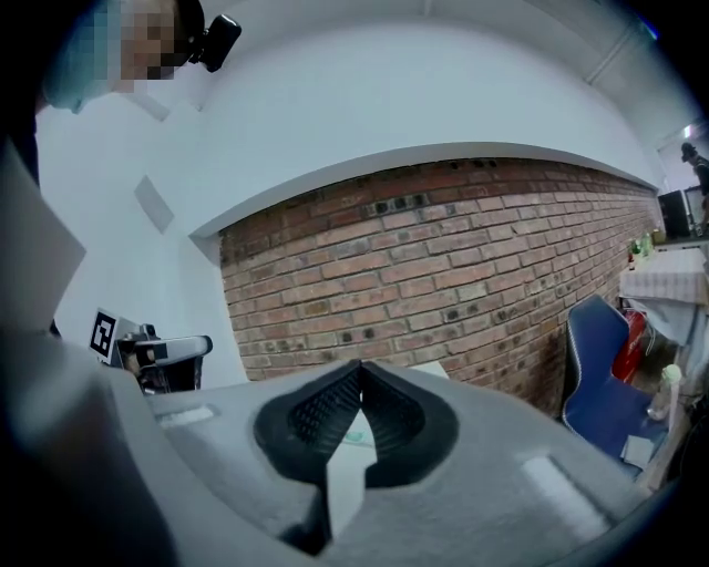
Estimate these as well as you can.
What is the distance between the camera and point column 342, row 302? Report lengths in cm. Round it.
57 centimetres

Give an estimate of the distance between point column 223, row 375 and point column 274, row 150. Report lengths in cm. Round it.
89 centimetres

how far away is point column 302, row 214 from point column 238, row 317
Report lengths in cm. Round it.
51 centimetres

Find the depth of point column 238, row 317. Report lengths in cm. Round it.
63 centimetres

